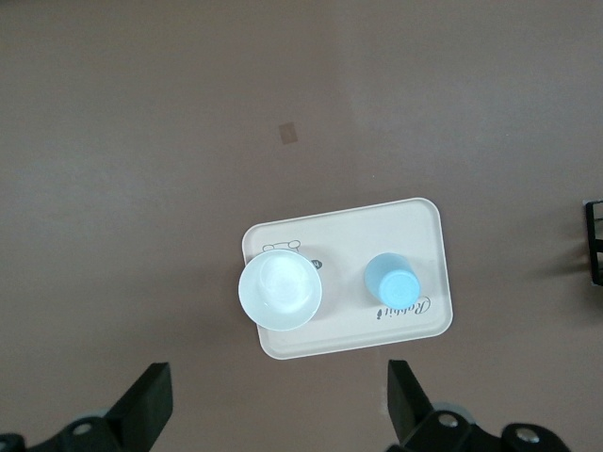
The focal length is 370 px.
In the wrist camera image, does the white bowl at (279, 282) need to be moved right or left to be at the light blue cup?
A: right
B: left
A
To keep away from the tray at (340, 240), should the gripper head left or head right?
A: left
B: right
A
If the gripper moves 90 cm forward, will its fingertips overshoot the tray at (340, 240)?
A: Yes
B: No
A
